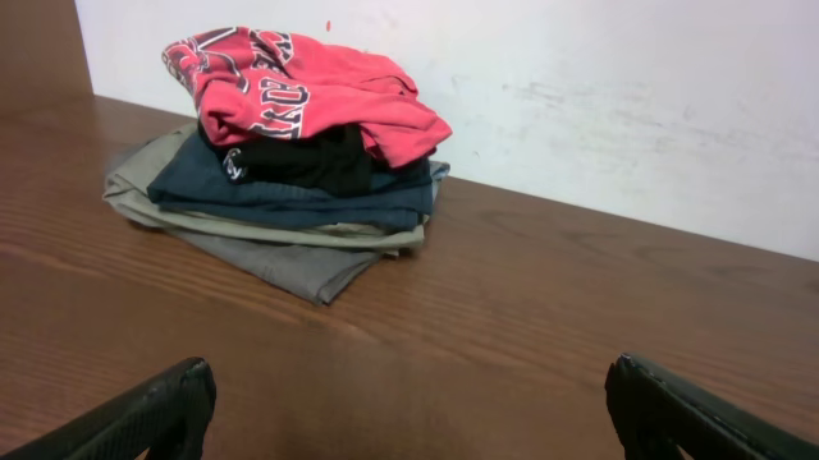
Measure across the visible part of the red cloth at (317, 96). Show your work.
Actual span: about 22.0 cm
Edge pixels: (178, 79), (432, 110)
Apparent span = sqrt((432 - 178)^2 + (110 - 79)^2) = 256 px
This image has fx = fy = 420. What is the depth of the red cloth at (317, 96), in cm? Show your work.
Distance = focal length * actual span / apparent span = 420 * 22.0 / 256 = 36.1 cm
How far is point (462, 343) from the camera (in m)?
0.334
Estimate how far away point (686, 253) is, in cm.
54.8
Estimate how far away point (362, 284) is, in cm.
37.2
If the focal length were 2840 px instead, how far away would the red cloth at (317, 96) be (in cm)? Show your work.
Distance = focal length * actual span / apparent span = 2840 * 22.0 / 256 = 244.1 cm
